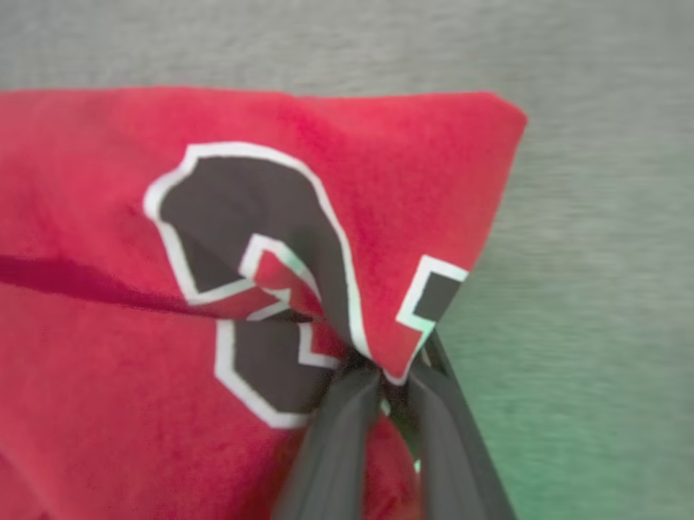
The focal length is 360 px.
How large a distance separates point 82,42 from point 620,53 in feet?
0.708

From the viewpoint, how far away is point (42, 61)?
0.541 feet

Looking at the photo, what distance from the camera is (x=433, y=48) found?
0.412ft

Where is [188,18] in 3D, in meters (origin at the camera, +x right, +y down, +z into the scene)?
(-0.064, -0.098, 0.149)

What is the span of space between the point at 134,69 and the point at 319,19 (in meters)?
0.079

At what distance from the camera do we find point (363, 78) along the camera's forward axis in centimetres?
12.9

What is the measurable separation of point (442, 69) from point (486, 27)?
0.90 inches

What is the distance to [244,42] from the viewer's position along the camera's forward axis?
14.2cm

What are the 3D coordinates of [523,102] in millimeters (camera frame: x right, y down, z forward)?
(62, -55, 119)

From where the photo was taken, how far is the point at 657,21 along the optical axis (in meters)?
0.111

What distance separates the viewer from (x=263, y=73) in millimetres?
139

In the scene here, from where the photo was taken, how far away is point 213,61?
0.144m

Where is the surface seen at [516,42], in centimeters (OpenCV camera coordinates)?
(6.0, -7.8, 12.1)

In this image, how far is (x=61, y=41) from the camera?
16.4cm

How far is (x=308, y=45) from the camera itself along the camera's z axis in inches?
5.35
